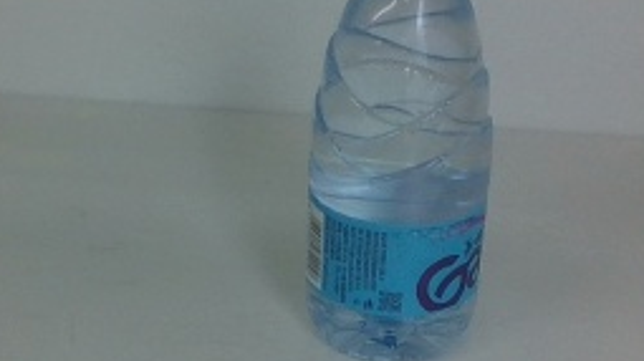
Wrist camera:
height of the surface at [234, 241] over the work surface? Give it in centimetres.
0 cm.

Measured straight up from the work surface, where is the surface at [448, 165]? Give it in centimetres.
8 cm.

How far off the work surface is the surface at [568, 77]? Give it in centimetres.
3 cm.

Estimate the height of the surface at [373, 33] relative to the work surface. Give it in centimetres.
13 cm.

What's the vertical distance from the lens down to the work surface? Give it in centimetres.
25 cm.

